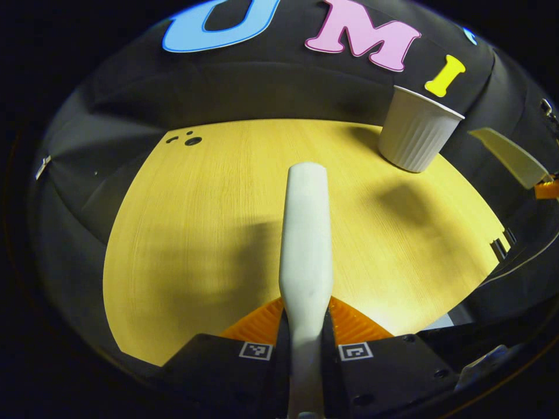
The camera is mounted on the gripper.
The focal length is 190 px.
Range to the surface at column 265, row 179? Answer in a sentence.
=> The estimated depth of the surface at column 265, row 179 from the camera is 0.395 m.
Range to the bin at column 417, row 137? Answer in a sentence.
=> The estimated depth of the bin at column 417, row 137 from the camera is 0.352 m.
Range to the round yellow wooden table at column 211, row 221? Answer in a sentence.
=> The estimated depth of the round yellow wooden table at column 211, row 221 from the camera is 0.311 m.
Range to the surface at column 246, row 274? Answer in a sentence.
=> The estimated depth of the surface at column 246, row 274 from the camera is 0.250 m.
